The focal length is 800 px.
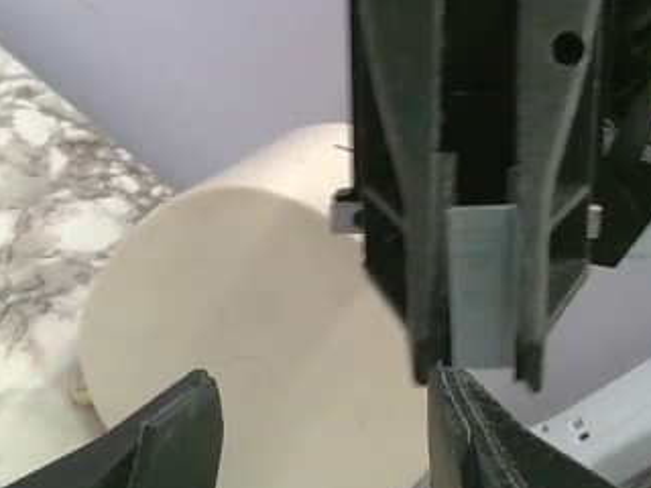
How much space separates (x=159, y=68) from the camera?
0.802m

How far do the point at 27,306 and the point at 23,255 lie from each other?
0.051m

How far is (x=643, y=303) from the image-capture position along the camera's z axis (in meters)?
0.791

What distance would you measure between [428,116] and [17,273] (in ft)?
1.604

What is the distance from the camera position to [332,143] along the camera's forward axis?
1.724 ft

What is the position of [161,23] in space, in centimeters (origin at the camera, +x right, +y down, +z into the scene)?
(-15.6, -21.1, 78.3)

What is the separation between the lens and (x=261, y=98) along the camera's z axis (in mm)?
792

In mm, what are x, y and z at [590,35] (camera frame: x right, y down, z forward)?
(62, -49, 187)

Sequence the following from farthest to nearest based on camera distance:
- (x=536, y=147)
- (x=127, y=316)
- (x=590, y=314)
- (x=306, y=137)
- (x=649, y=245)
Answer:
1. (x=590, y=314)
2. (x=306, y=137)
3. (x=127, y=316)
4. (x=649, y=245)
5. (x=536, y=147)

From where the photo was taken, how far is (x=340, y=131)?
1.828 ft

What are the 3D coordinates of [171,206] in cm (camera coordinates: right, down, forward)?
(-8.5, -2.0, 45.1)

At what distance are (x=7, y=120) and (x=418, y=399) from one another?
1.546 feet

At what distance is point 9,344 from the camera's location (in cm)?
55.0

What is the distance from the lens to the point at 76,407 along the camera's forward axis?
1.802ft

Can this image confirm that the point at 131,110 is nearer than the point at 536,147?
No

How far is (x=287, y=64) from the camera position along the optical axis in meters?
0.772

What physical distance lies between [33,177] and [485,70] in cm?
55.4

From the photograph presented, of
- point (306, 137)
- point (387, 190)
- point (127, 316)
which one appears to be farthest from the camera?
point (306, 137)

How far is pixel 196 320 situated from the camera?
47.3 cm

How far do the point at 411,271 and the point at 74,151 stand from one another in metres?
0.642

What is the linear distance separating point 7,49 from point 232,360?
517 millimetres

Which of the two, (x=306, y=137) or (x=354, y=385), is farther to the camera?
(x=306, y=137)

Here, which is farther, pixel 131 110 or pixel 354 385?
pixel 131 110
